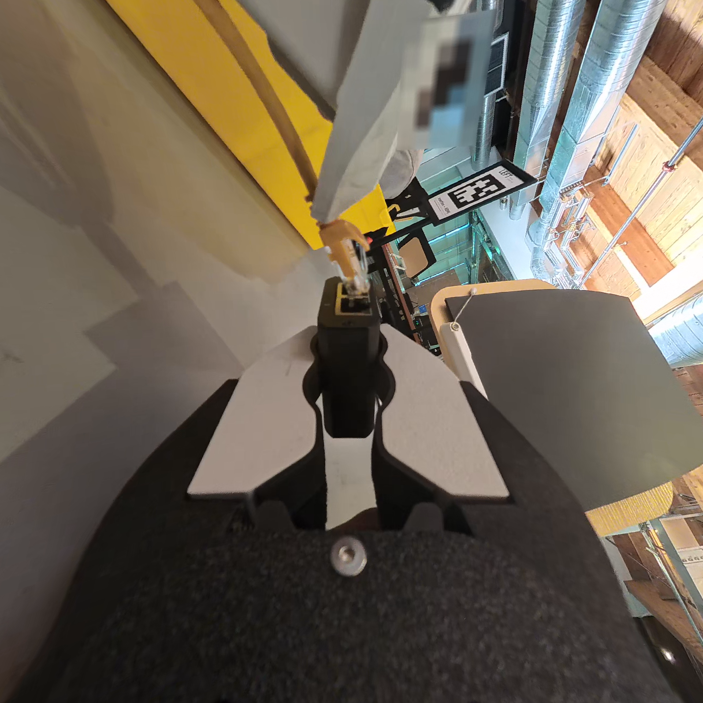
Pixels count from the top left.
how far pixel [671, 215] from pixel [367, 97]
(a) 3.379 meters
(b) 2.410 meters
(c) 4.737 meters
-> (c)
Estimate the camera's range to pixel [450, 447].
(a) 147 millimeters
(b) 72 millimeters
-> (b)
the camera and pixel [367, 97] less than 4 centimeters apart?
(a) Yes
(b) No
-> (b)
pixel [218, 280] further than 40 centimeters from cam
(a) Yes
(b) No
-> (b)
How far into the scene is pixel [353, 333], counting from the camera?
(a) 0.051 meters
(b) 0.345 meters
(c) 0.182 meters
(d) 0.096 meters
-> (d)
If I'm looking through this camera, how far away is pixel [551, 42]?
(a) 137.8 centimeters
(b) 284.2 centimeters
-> (b)
